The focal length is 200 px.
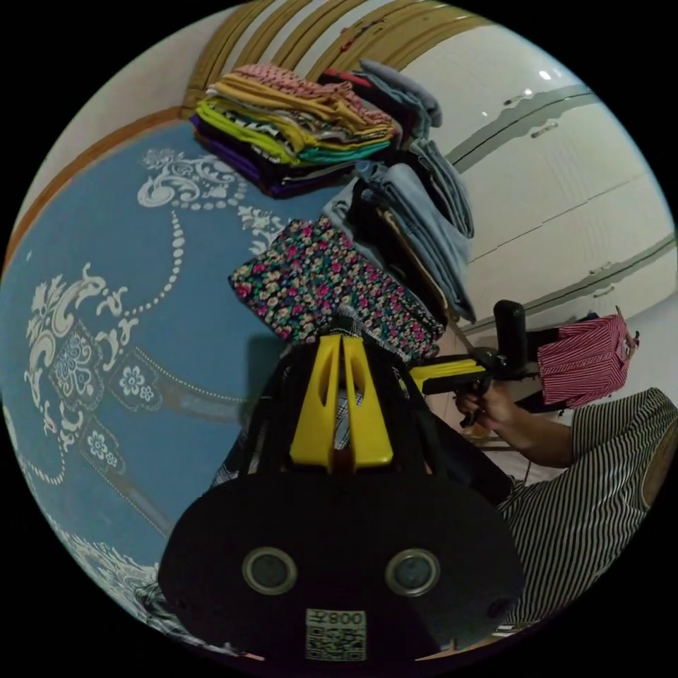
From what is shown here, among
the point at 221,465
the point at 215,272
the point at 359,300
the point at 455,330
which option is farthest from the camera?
the point at 455,330

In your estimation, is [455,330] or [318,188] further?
[455,330]

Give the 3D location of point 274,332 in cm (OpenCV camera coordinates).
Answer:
(-10.7, -2.0, 30.9)

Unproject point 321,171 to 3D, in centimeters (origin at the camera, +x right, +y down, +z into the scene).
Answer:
(-5.0, -45.0, 39.8)

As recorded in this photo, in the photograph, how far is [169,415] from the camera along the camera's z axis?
0.199 m

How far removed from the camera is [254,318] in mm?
299

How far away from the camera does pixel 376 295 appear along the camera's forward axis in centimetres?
40.8

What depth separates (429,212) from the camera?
0.395 meters

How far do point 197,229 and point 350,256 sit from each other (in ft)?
1.000

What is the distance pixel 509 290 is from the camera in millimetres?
1256

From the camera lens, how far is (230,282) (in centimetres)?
23.0

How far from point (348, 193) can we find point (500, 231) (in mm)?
1265

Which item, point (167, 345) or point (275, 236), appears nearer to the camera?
point (167, 345)

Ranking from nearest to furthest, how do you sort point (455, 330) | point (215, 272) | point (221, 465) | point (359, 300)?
point (221, 465) → point (215, 272) → point (359, 300) → point (455, 330)

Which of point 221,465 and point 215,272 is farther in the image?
point 215,272

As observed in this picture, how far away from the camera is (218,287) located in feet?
0.920

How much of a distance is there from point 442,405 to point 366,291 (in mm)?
1685

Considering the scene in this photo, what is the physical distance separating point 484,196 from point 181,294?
5.127ft

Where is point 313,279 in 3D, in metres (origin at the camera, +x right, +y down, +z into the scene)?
(-0.046, -0.110, 0.321)

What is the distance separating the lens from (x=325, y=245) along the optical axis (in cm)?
34.1

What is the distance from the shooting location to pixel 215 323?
266 mm

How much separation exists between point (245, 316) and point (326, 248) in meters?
0.190

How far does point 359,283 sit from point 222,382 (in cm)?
30.2
